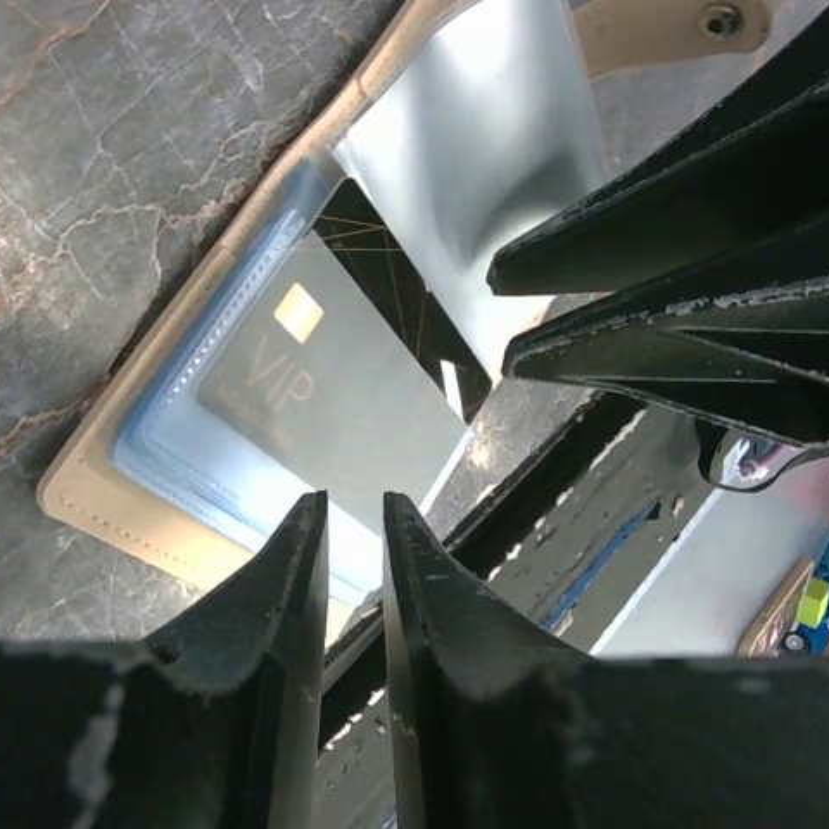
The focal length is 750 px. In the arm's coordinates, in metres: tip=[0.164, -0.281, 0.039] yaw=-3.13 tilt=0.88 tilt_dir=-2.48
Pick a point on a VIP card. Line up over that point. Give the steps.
VIP card: at (329, 372)
Where the gripper would land: (286, 474)
Gap right in the image ~ 0.012 m
Gap up in the image ~ 0.021 m
Image right, in the arm's axes = (cos(yaw), sin(yaw)) = (cos(-3.13), sin(-3.13)) = (-1.000, -0.012)
Image up, in the arm's axes = (-sin(yaw), cos(yaw)) = (0.012, -1.000)
Move = gap right * image right + gap up * image up = 0.012 * (-1.000, -0.012) + 0.021 * (0.012, -1.000) = (-0.012, -0.021) m
New position = tip + move = (0.164, -0.281) + (-0.012, -0.021) = (0.152, -0.302) m
Length of the move = sqrt((-0.012)**2 + (-0.021)**2) = 0.024 m
Lined up before the move (within 0.02 m)? 0.024 >= 0.02, so no
